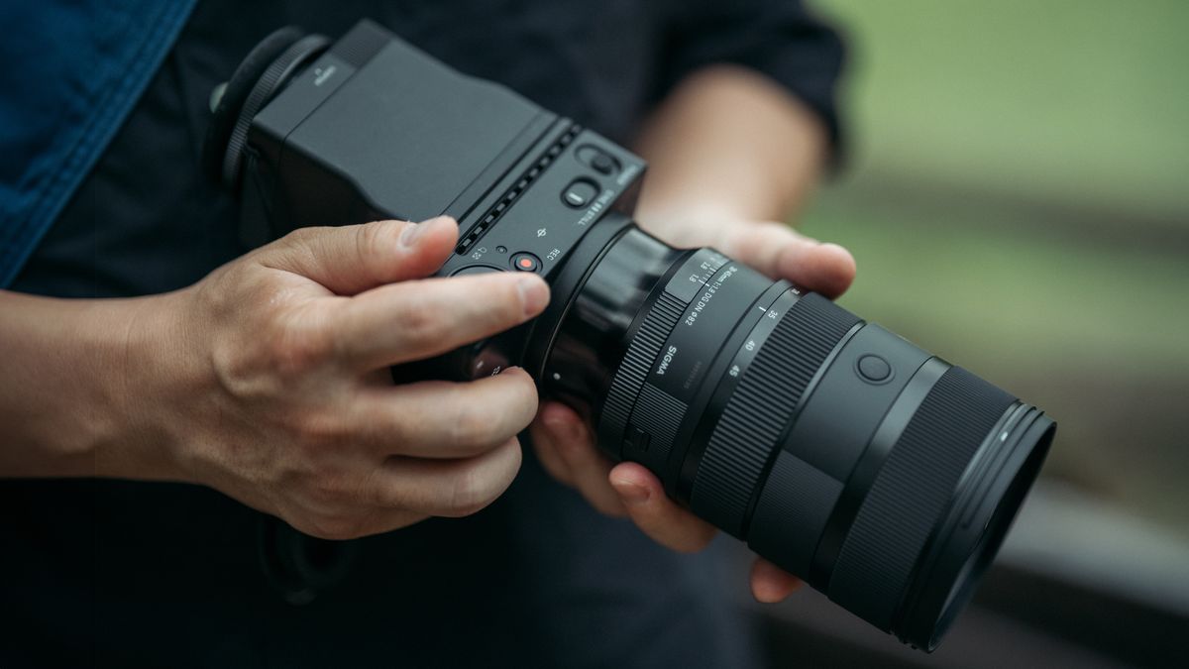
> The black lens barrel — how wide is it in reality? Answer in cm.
Roughly 7.6 cm.
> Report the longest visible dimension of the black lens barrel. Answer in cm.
Roughly 15.1 cm.
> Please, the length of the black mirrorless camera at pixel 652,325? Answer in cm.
Roughly 27.8 cm.
